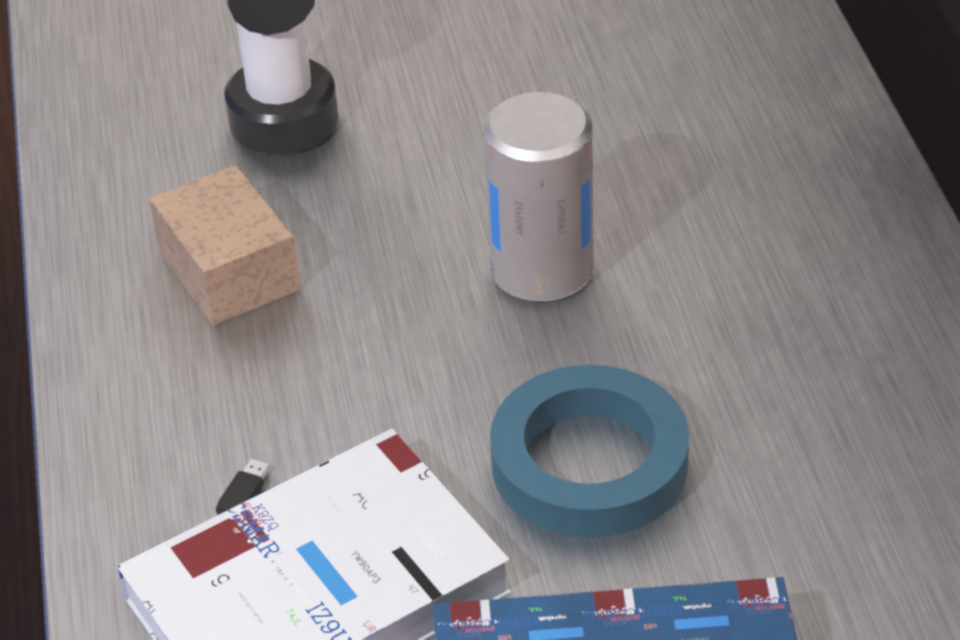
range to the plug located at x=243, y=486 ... 1.23 m
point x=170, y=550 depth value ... 1.17 m
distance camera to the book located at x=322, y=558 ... 1.17 m
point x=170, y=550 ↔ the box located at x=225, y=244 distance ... 0.23 m
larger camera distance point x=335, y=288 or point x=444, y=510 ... point x=335, y=288
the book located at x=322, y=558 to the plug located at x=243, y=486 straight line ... 0.09 m
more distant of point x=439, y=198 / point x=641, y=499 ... point x=439, y=198
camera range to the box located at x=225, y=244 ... 1.33 m
